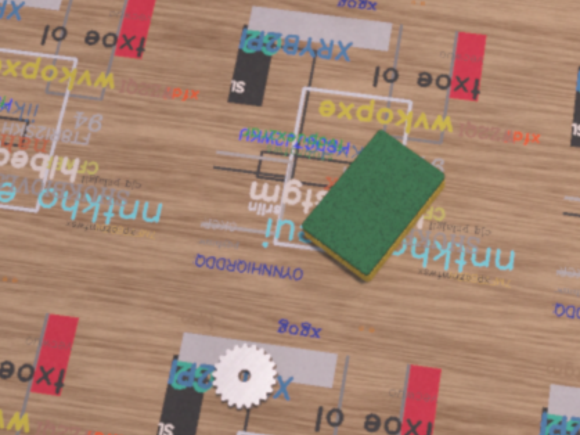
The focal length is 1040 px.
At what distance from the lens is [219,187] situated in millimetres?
732

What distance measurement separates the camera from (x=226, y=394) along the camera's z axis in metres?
0.677

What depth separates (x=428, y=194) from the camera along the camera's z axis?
27.01 inches

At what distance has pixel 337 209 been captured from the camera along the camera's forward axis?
69.1 cm

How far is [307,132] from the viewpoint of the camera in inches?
28.98

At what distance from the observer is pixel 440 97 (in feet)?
2.400

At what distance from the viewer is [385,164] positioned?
696 mm

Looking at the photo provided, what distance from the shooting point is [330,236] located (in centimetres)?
68.6

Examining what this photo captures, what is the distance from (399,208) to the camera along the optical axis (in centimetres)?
68.6
